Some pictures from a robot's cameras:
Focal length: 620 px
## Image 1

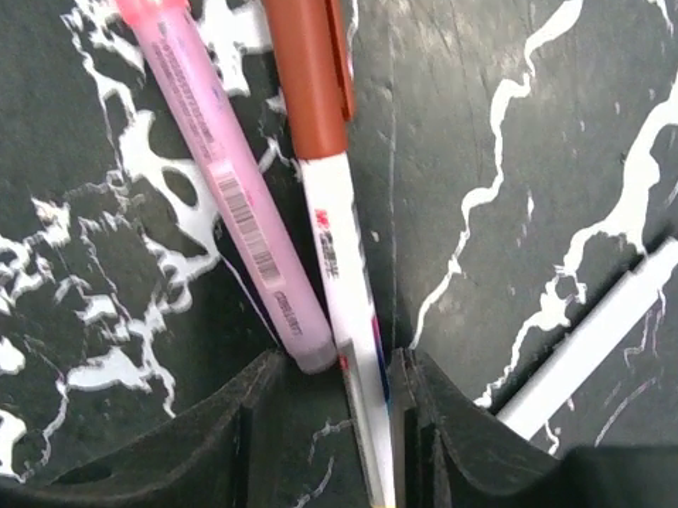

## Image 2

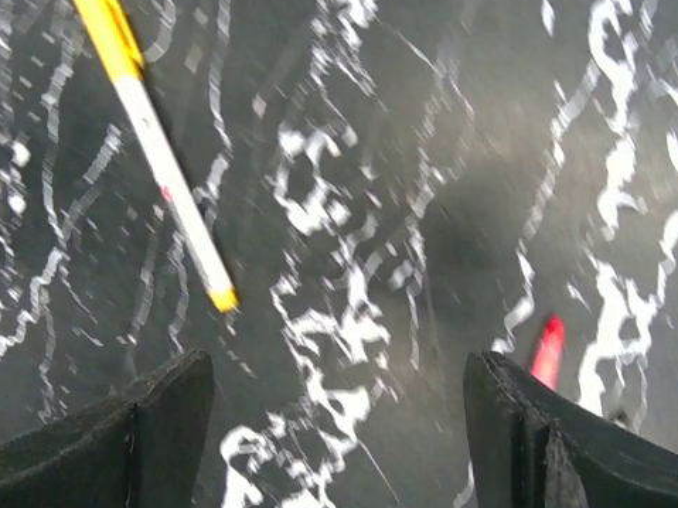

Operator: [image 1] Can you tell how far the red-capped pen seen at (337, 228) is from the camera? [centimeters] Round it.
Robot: 13 cm
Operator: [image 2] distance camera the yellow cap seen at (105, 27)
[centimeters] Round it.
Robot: 25 cm
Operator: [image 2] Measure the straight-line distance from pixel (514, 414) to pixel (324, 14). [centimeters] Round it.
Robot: 19 cm
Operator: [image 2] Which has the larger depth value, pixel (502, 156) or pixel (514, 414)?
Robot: pixel (502, 156)
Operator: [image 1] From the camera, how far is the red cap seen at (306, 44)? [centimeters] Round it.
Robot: 12 cm
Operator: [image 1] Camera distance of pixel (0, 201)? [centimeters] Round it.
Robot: 13 cm
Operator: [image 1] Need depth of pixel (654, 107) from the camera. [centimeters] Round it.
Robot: 14 cm
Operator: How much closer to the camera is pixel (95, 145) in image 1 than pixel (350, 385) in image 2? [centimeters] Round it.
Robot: 13 cm
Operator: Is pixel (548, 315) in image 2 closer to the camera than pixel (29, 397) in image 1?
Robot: no
